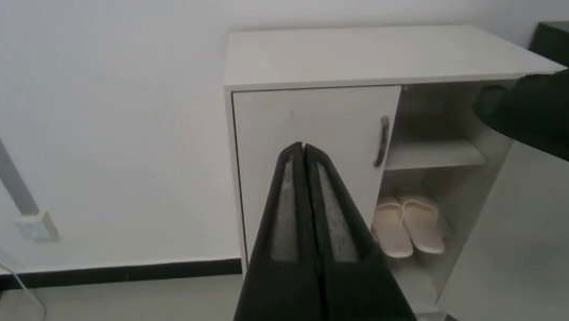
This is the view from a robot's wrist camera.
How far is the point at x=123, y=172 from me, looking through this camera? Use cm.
76.4
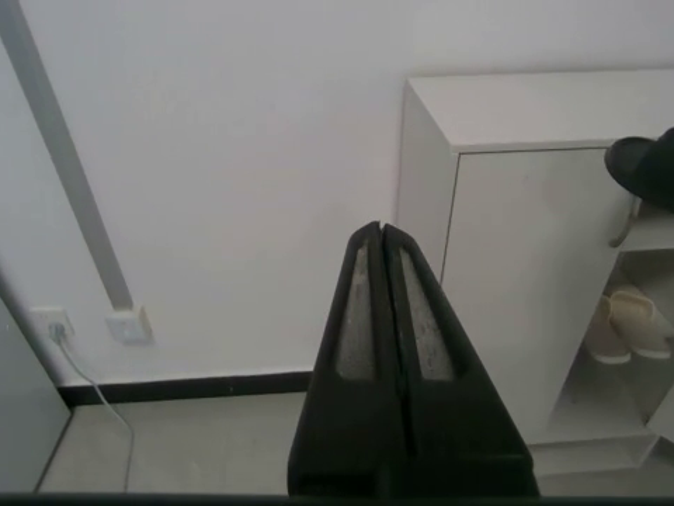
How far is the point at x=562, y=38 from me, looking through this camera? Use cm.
63.2
